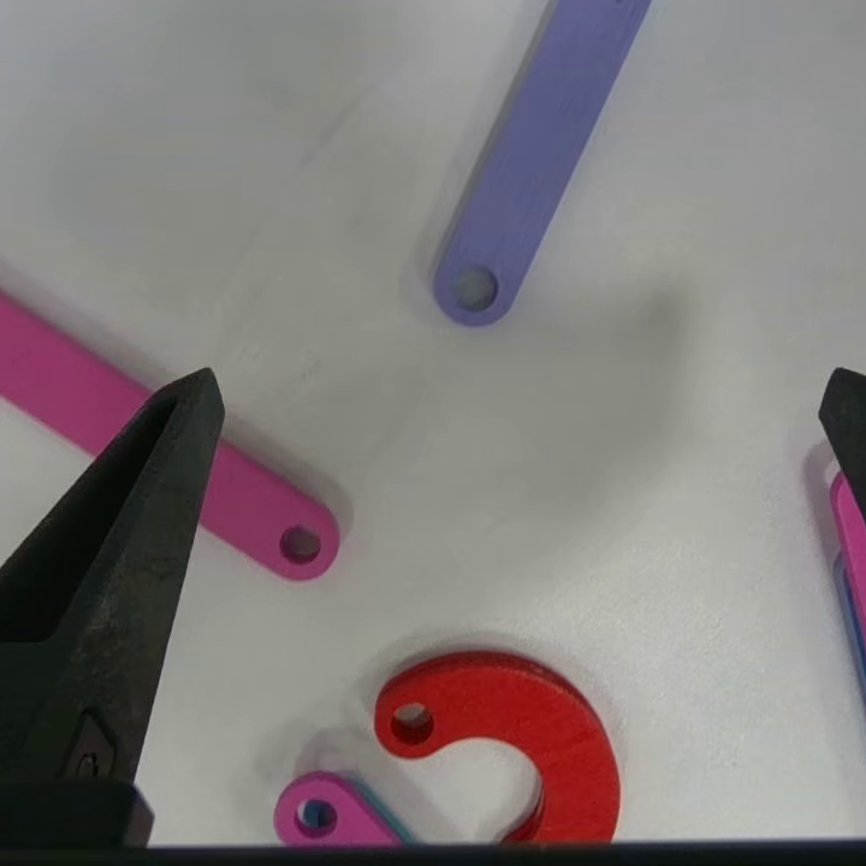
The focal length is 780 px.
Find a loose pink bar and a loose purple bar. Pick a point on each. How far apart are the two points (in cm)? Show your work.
Loose pink bar: at (64, 386), depth ≈ 16.6 cm
Loose purple bar: at (533, 158), depth ≈ 16.5 cm
Offset across the image ≈ 11.2 cm
Depth offset = 16.6 − 16.5 = 0.1 cm
Straight-line distance = √(offset across the image² + depth offset²) = √(11.2² + 0.1²) = 11.2 cm
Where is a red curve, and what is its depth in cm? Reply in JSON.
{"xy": [546, 729], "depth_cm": 18.1}
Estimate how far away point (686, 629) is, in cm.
18.6
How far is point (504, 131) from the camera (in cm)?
16.5
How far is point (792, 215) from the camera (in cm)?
17.5
